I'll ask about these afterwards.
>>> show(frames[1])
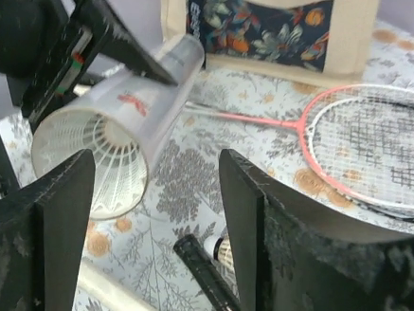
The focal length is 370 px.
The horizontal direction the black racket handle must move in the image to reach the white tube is left.
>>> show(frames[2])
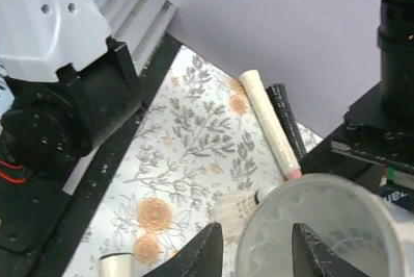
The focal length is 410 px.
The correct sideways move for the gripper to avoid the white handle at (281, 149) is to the left.
